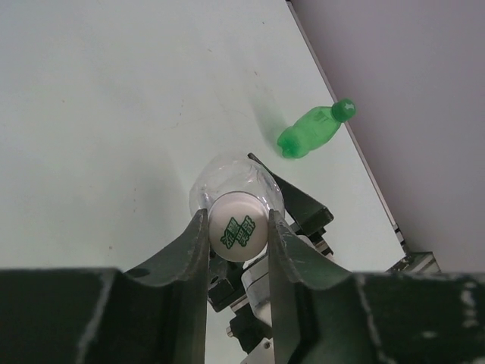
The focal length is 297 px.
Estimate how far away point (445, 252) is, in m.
0.633
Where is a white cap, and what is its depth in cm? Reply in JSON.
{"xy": [239, 234], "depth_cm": 14.1}
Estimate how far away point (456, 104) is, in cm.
53.5
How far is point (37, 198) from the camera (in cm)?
37.1
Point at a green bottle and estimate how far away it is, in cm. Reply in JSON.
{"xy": [310, 131], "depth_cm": 48.3}
